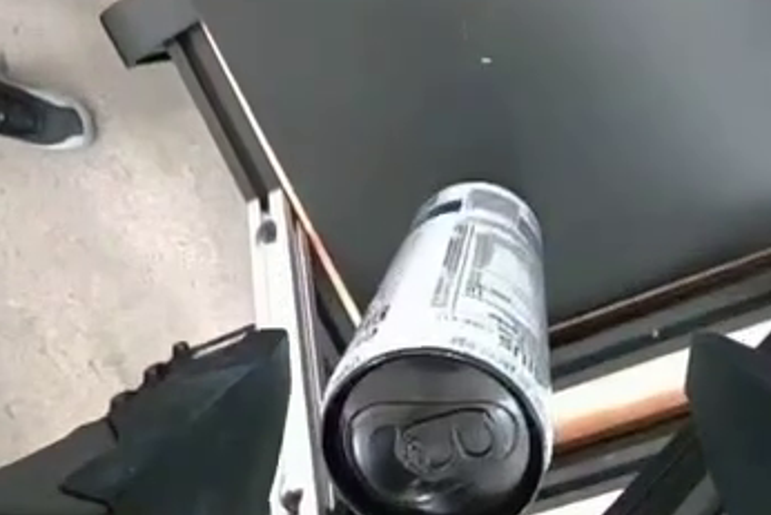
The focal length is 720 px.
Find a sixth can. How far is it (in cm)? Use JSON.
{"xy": [451, 360], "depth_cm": 16.6}
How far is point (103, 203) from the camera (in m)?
1.29
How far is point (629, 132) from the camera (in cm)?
29.5
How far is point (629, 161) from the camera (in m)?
0.30
